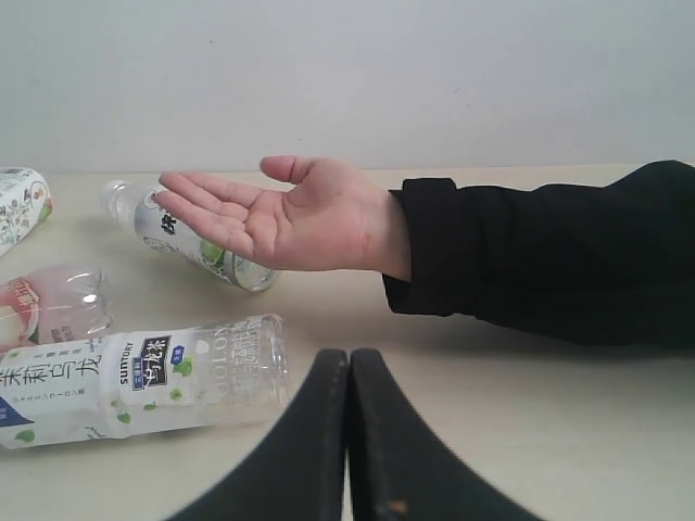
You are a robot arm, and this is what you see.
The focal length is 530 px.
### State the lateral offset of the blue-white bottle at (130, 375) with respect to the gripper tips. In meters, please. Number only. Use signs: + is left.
+0.123

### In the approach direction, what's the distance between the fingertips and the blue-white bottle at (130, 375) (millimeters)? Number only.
167

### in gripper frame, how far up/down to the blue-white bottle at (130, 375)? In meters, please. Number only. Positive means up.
-0.112

